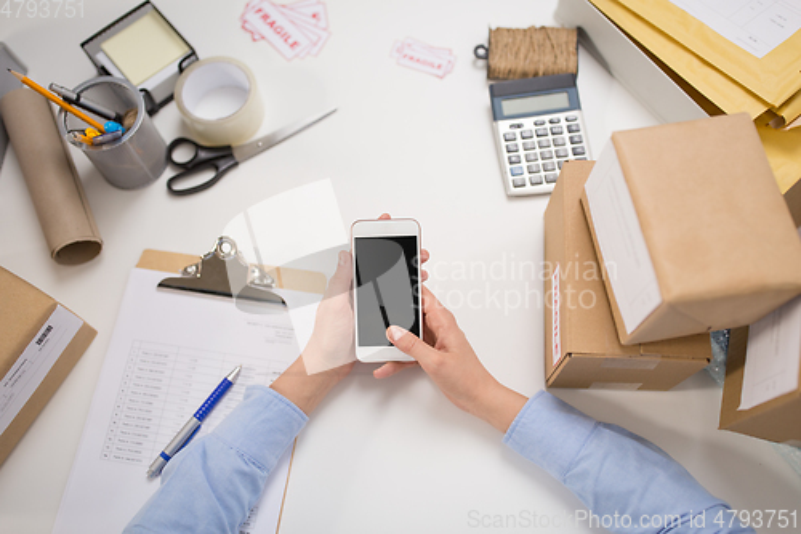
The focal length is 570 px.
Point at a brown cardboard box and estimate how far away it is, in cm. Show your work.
Position in the image: (595, 311)
Endpoints: (548, 202), (636, 388)
Size in pixels = √((636 − 548)² + (388 − 202)²) = 206 px
True size ≈ 19.2 cm
Depth = focal length × true size / size in pixels = 570 × 19.2 / 206 = 53.1 cm
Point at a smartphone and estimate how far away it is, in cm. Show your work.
Position in the image: (385, 284)
Endpoints: (382, 361), (388, 220)
Size in pixels = √((388 − 382)² + (361 − 220)²) = 141 px
True size ≈ 14.7 cm
Depth = focal length × true size / size in pixels = 570 × 14.7 / 141 = 59.4 cm
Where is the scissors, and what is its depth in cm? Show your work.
Position in the image: (225, 154)
Endpoints: (167, 180), (335, 109)
Size in pixels = √((335 − 167)² + (180 − 109)²) = 182 px
True size ≈ 22.4 cm
Depth = focal length × true size / size in pixels = 570 × 22.4 / 182 = 70.2 cm
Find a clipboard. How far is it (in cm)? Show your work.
Position in the image: (217, 284)
Endpoints: (149, 249), (297, 441)
Size in pixels = √((297 − 149)² + (441 − 249)²) = 242 px
True size ≈ 27.7 cm
Depth = focal length × true size / size in pixels = 570 × 27.7 / 242 = 65.2 cm
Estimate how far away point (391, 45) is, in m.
0.750
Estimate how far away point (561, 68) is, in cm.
69.7
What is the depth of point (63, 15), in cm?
77.0
